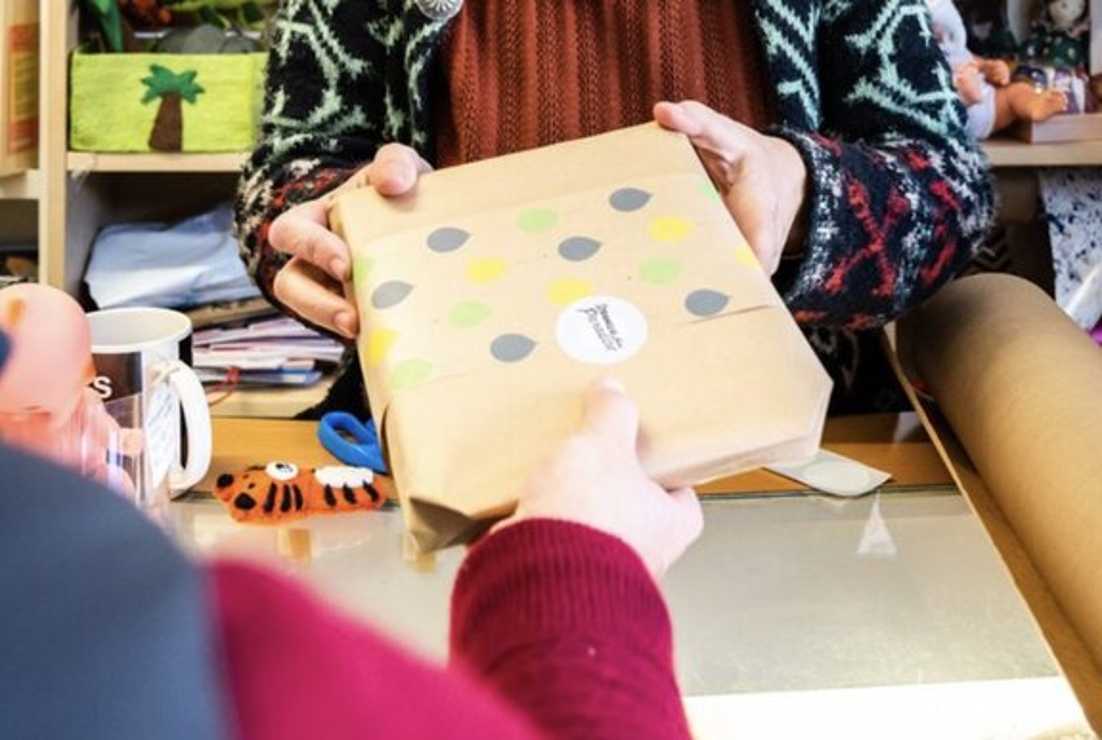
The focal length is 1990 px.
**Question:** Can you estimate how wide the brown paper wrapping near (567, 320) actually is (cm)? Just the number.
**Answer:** 21

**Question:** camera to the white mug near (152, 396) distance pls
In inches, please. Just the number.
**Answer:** 46

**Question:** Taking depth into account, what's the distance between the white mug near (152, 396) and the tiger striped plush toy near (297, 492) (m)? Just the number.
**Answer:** 0.10

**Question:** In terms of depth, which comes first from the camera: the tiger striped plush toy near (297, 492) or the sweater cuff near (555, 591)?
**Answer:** sweater cuff

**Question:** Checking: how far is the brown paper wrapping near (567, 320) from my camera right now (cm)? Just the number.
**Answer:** 97

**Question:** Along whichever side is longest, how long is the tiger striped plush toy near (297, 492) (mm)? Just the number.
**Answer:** 97

